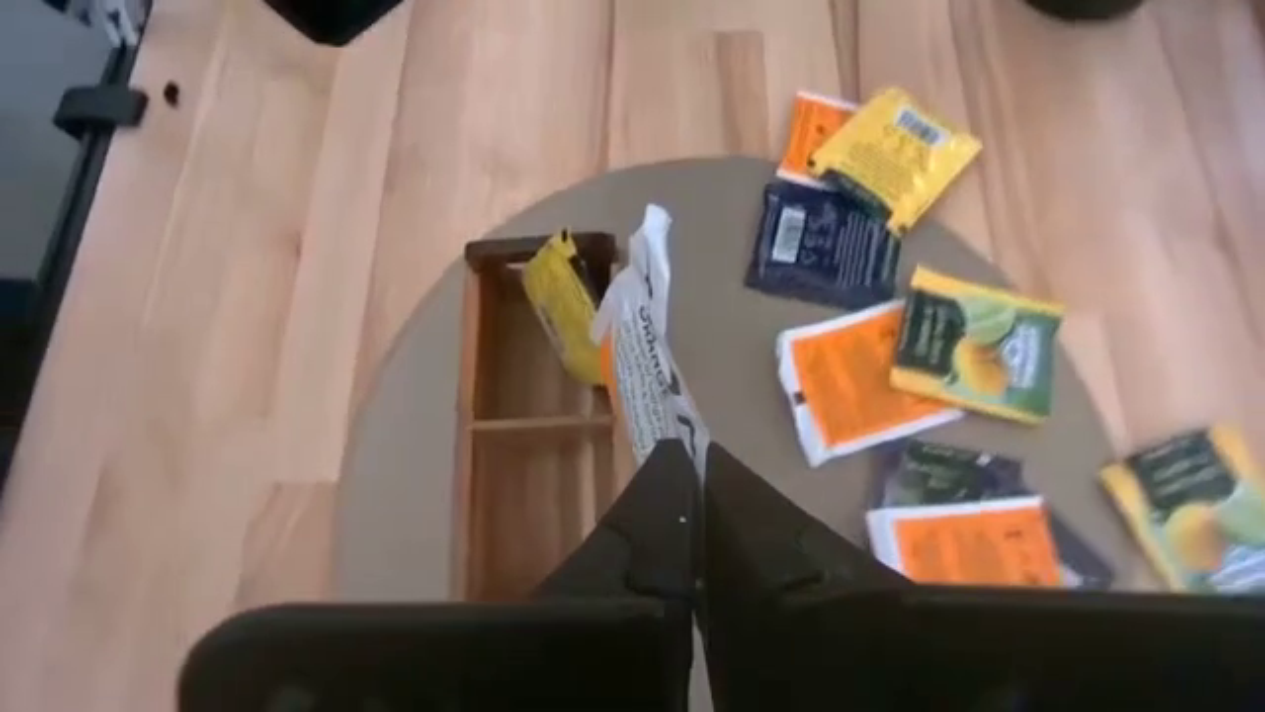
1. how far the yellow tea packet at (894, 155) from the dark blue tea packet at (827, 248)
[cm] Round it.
7 cm
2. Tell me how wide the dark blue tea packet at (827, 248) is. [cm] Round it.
7 cm
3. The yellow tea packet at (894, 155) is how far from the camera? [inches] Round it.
14 in
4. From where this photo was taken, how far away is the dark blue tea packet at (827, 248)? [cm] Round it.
34 cm
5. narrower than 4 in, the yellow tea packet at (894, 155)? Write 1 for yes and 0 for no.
1
